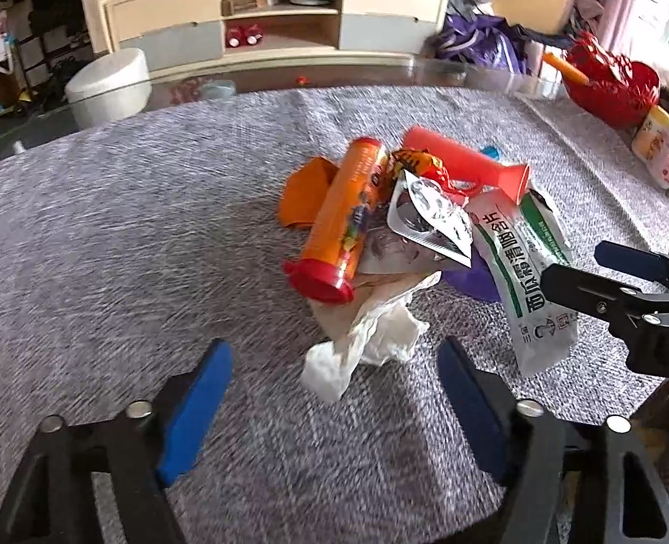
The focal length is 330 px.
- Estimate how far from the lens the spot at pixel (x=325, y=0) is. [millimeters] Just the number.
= 1075
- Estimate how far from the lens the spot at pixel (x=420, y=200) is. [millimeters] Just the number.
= 143
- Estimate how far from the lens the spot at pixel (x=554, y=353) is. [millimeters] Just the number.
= 161
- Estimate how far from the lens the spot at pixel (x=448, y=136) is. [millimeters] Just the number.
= 296
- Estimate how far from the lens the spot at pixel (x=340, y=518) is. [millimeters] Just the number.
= 119
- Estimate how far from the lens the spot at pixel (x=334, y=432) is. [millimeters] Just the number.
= 144
